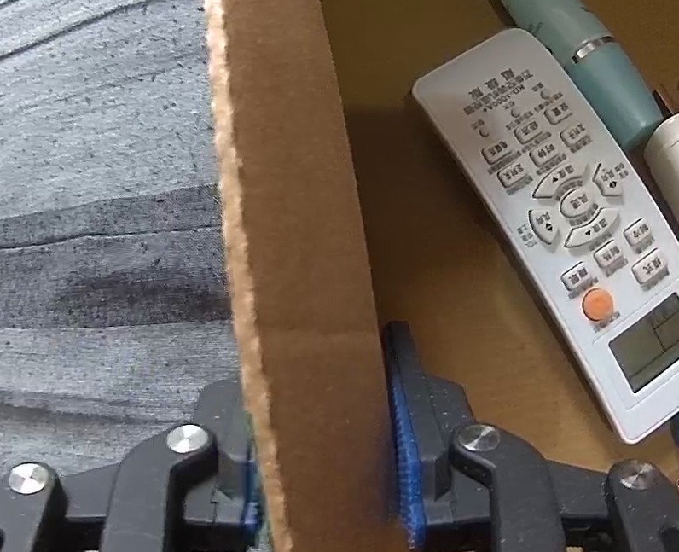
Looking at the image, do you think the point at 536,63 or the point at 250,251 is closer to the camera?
the point at 250,251

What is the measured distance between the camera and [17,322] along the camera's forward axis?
0.657ft

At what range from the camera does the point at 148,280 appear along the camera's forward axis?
0.19 meters

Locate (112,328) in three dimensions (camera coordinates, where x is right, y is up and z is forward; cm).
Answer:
(-8.7, -2.2, 19.0)

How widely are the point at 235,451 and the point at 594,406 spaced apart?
0.12 metres

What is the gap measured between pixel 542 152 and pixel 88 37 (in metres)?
0.23

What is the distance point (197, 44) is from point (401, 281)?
0.459ft

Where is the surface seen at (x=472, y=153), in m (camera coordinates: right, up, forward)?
(0.040, 0.036, 0.152)

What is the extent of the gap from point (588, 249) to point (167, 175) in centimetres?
15.7

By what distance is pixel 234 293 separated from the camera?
0.224 feet

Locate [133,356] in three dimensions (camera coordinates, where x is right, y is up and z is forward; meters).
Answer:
(-0.077, -0.032, 0.186)

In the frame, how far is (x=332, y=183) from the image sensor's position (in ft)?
0.33

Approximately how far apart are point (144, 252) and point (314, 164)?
0.12 meters

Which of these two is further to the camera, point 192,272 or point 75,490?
point 192,272

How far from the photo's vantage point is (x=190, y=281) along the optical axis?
18.6 cm

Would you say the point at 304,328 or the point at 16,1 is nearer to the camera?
the point at 304,328

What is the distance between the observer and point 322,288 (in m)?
0.08

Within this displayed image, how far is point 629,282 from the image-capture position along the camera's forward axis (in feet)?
0.46

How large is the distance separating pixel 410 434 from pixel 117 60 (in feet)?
0.73

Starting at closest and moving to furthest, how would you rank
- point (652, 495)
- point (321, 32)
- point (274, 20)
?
point (652, 495) < point (274, 20) < point (321, 32)

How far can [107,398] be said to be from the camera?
7.20 inches

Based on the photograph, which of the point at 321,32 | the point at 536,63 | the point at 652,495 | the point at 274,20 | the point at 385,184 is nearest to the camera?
the point at 652,495

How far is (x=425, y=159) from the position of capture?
0.587 ft
